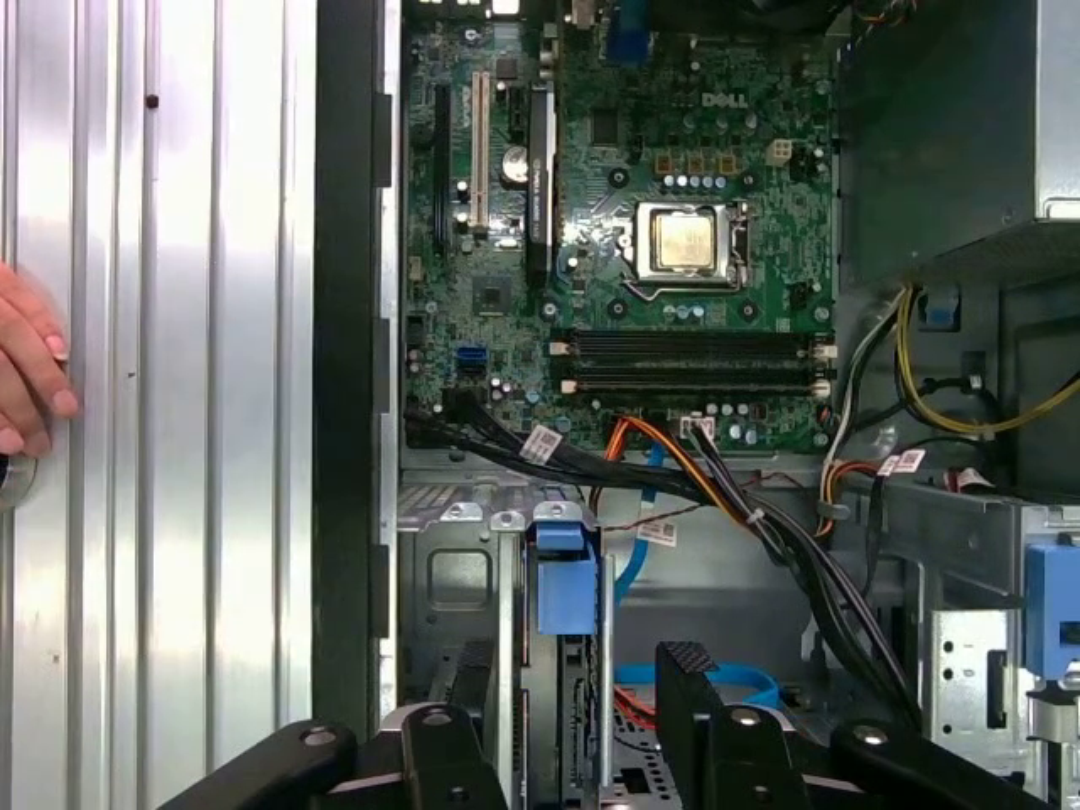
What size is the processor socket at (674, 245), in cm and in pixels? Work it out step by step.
Actual span: about 6.4 cm
Edges: (635, 244), (745, 247)
Span in pixels = sqrt((745 - 635)^2 + (247 - 244)^2) = 110 px
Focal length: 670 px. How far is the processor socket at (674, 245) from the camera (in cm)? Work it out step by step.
Distance = focal length * actual span / span in pixels = 670 * 6.4 / 110 = 39.0 cm
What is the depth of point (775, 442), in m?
0.385
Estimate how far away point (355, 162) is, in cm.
22.0
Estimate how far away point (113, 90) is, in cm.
39.1
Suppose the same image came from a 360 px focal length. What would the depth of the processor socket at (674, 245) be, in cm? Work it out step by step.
Distance = focal length * actual span / span in pixels = 360 * 6.4 / 110 = 20.9 cm
